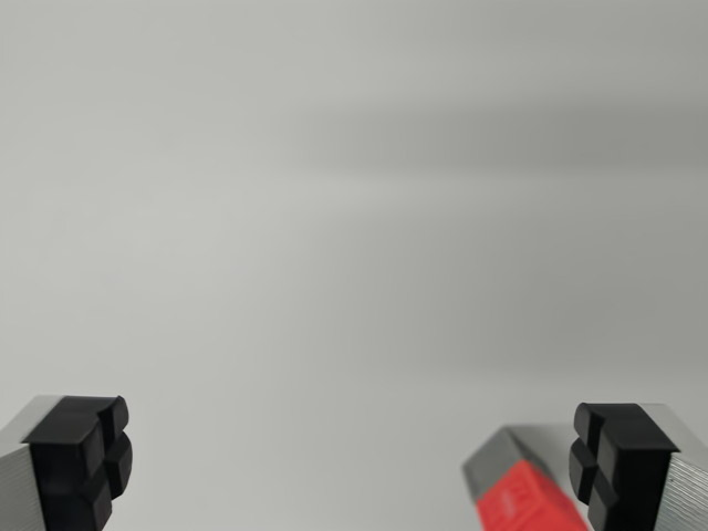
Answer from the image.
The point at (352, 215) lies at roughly 45.3 cm from the camera.
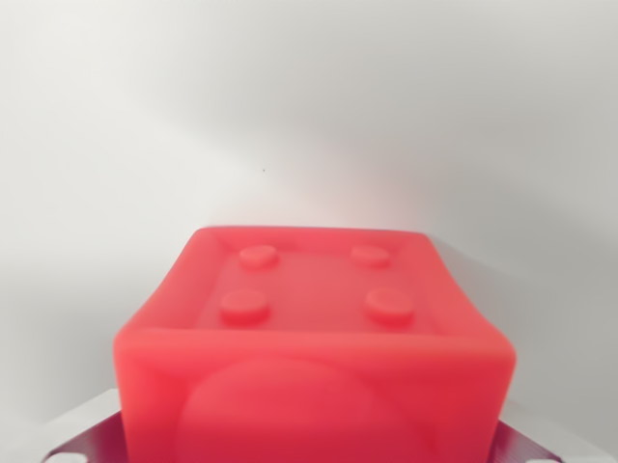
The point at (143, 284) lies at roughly 12.0 cm from the camera.
